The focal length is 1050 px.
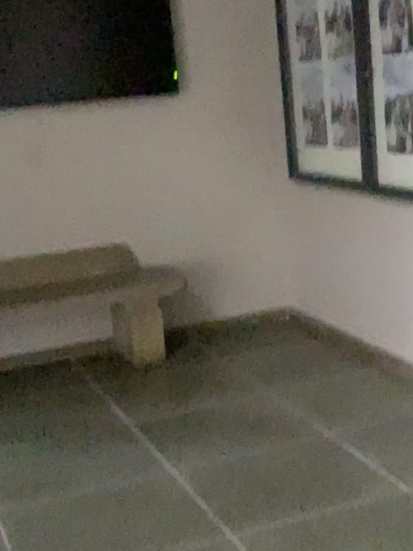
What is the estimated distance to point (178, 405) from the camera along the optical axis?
4940mm

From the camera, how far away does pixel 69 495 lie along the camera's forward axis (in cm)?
405

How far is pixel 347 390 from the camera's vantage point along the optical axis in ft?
16.0

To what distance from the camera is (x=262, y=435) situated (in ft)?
14.6

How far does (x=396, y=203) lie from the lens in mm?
4854

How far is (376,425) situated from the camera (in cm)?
440
